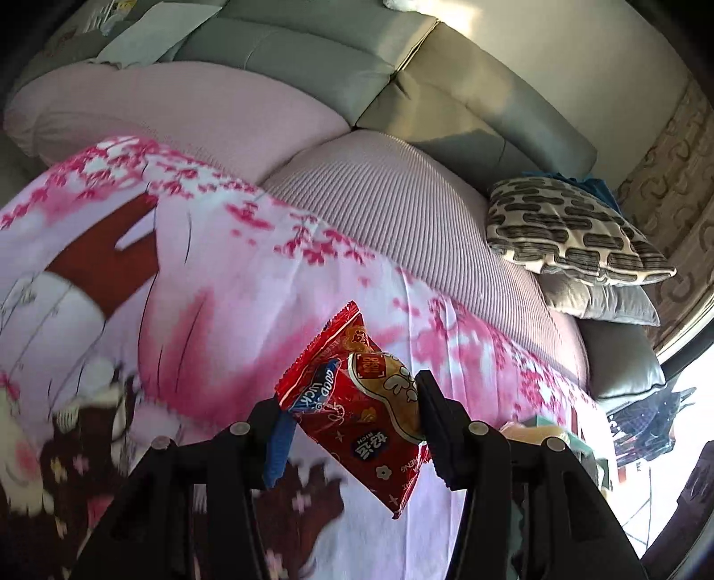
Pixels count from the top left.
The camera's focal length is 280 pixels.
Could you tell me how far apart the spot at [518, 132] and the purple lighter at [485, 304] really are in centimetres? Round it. Can't see any purple lighter
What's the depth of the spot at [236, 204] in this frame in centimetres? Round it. 22
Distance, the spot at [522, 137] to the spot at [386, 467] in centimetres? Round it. 98
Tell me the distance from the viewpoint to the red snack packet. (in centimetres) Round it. 10
